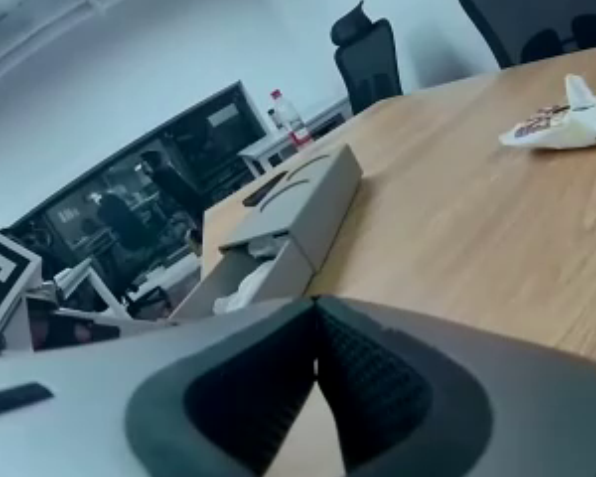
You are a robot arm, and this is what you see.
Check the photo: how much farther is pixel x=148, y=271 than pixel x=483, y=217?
109.4 inches
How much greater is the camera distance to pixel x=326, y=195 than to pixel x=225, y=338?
11.4 inches
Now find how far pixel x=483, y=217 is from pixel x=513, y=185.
2.0 inches
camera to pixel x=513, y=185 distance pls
9.9 inches
